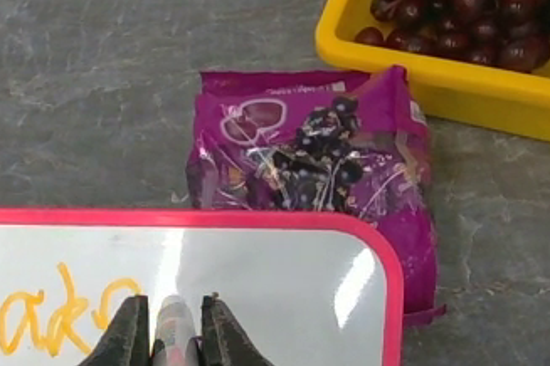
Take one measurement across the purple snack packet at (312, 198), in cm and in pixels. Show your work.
True size: about 12.3 cm
Edge pixels: (193, 202), (423, 195)
Size in pixels = sqrt((423 - 193)^2 + (202 - 195)^2) = 230 px
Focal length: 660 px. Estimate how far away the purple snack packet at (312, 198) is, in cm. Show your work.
Distance = focal length * true size / size in pixels = 660 * 12.3 / 230 = 35.3 cm
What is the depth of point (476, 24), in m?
0.400
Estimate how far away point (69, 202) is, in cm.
45.6
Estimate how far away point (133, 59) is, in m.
0.499
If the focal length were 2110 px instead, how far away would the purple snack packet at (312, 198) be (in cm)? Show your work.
Distance = focal length * true size / size in pixels = 2110 * 12.3 / 230 = 112.8 cm
